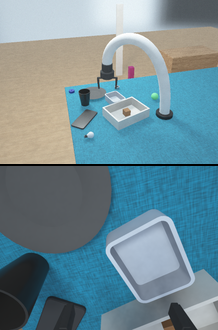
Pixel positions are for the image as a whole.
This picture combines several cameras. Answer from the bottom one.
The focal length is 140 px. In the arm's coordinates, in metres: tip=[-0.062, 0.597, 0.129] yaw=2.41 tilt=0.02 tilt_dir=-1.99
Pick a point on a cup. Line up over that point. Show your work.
Cup: at (22, 288)
Where the gripper would land: (118, 271)
Offset right in the image ≈ -0.107 m
Offset up in the image ≈ 0.004 m
Image right, in the arm's axes = (cos(yaw), sin(yaw)) = (cos(2.41), sin(2.41)) = (-0.744, 0.668)
Image up, in the arm's axes = (-sin(yaw), cos(yaw)) = (-0.668, -0.744)
Move = offset right * image right + offset up * image up = -0.107 * (-0.744, 0.668) + 0.004 * (-0.668, -0.744) = (0.077, -0.074) m
New position = tip + move = (-0.062, 0.597) + (0.077, -0.074) = (0.015, 0.523) m
Distance to move = sqrt(0.077^2 + (-0.074)^2) = 0.107 m
Lined up to begin with (within 0.02 m)? 0.107 >= 0.02, so no
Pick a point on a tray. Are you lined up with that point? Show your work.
Tray: at (149, 256)
Where the gripper would land: (118, 271)
Offset right in the image ≈ 0.051 m
Offset up in the image ≈ 0.003 m
Image right, in the arm's axes = (cos(yaw), sin(yaw)) = (cos(2.41), sin(2.41)) = (-0.744, 0.668)
Image up, in the arm's axes = (-sin(yaw), cos(yaw)) = (-0.668, -0.744)
Move = offset right * image right + offset up * image up = 0.051 * (-0.744, 0.668) + 0.003 * (-0.668, -0.744) = (-0.040, 0.032) m
New position = tip + move = (-0.062, 0.597) + (-0.040, 0.032) = (-0.102, 0.629) m
Distance to move = sqrt((-0.040)^2 + 0.032^2) = 0.051 m
Lined up (within 0.02 m)? 0.051 >= 0.02, so no
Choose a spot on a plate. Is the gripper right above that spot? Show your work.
Plate: at (53, 205)
Where the gripper would land: (118, 271)
Offset right in the image ≈ -0.084 m
Offset up in the image ≈ 0.080 m
Image right, in the arm's axes = (cos(yaw), sin(yaw)) = (cos(2.41), sin(2.41)) = (-0.744, 0.668)
Image up, in the arm's axes = (-sin(yaw), cos(yaw)) = (-0.668, -0.744)
Move = offset right * image right + offset up * image up = -0.084 * (-0.744, 0.668) + 0.080 * (-0.668, -0.744) = (0.009, -0.116) m
New position = tip + move = (-0.062, 0.597) + (0.009, -0.116) = (-0.053, 0.481) m
Distance to move = sqrt(0.009^2 + (-0.116)^2) = 0.116 m
Lined up (within 0.02 m)? 0.116 >= 0.02, so no
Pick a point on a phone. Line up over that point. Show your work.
Phone: at (54, 312)
Where the gripper would land: (118, 271)
Offset right in the image ≈ -0.115 m
Offset up in the image ≈ -0.116 m
Image right, in the arm's axes = (cos(yaw), sin(yaw)) = (cos(2.41), sin(2.41)) = (-0.744, 0.668)
Image up, in the arm's axes = (-sin(yaw), cos(yaw)) = (-0.668, -0.744)
Move = offset right * image right + offset up * image up = -0.115 * (-0.744, 0.668) + (-0.116) * (-0.668, -0.744) = (0.163, 0.009) m
New position = tip + move = (-0.062, 0.597) + (0.163, 0.009) = (0.101, 0.606) m
Distance to move = sqrt(0.163^2 + 0.009^2) = 0.163 m
Lined up to begin with (within 0.02 m)? 0.163 >= 0.02, so no
